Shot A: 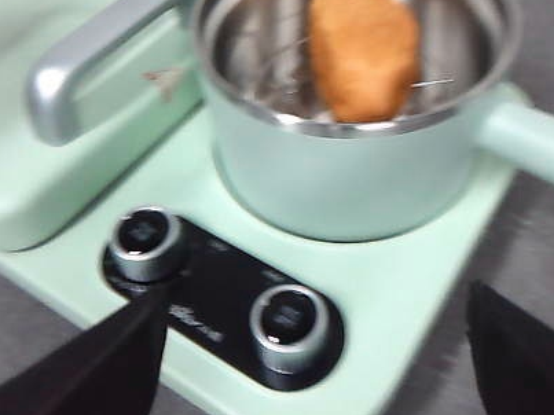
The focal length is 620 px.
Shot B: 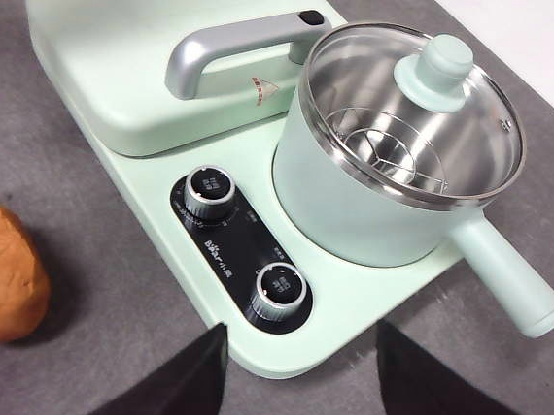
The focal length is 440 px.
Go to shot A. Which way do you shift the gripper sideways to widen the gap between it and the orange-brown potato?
left
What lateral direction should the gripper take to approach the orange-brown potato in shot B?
left
